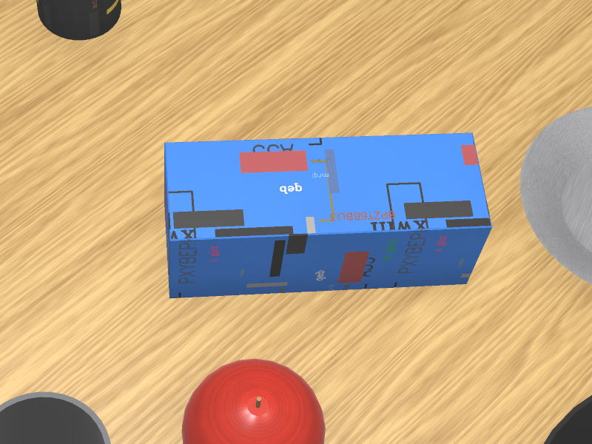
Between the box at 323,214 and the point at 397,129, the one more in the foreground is the box at 323,214.
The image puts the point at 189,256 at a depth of 29.8 inches.
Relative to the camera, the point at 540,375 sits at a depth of 31.6 inches.
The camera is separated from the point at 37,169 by 33.3 inches.
